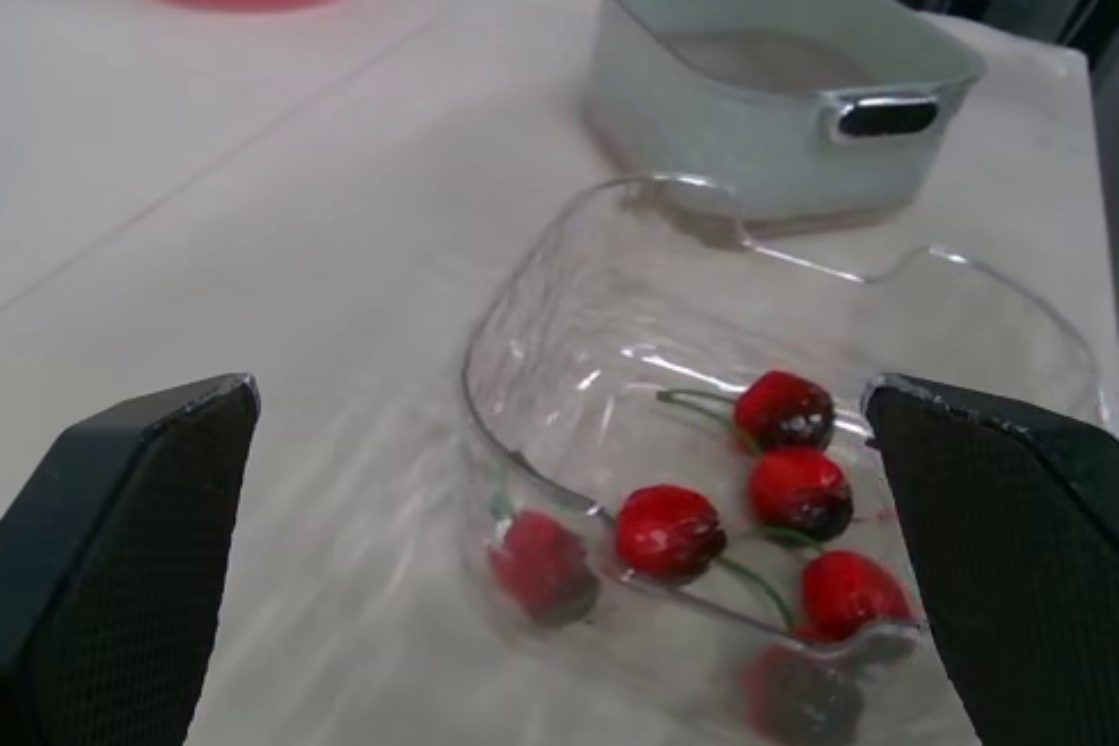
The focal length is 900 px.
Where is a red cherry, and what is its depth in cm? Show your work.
Location: (671, 536)
Opposite edges: (623, 510), (715, 556)
Apparent size = √((715 - 623)² + (556 - 510)²) = 103 px
Real size ≈ 3.0 cm
Distance = focal length · real size / apparent size = 900 · 3.0 / 103 = 26.2 cm
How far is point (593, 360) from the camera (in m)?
0.34
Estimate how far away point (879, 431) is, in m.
0.10
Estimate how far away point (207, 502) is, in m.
0.09
